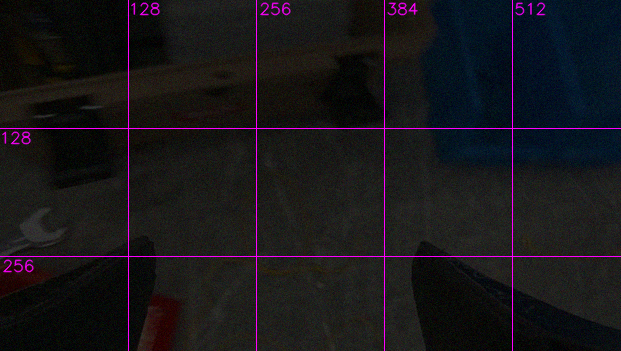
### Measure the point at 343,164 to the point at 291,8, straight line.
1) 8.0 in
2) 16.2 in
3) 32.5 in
1

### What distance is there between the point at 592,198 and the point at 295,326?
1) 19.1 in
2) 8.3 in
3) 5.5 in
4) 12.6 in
1

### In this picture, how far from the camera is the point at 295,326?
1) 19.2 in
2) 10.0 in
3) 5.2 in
1

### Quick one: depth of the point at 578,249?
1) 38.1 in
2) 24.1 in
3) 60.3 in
2

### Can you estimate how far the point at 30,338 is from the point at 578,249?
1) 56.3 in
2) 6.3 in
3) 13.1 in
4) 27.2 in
4

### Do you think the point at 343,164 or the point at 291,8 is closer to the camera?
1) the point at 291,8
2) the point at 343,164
1

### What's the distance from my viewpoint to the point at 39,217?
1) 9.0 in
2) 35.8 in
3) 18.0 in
3

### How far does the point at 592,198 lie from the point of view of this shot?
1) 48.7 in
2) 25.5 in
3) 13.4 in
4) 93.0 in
2

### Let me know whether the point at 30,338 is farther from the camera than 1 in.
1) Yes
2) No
1

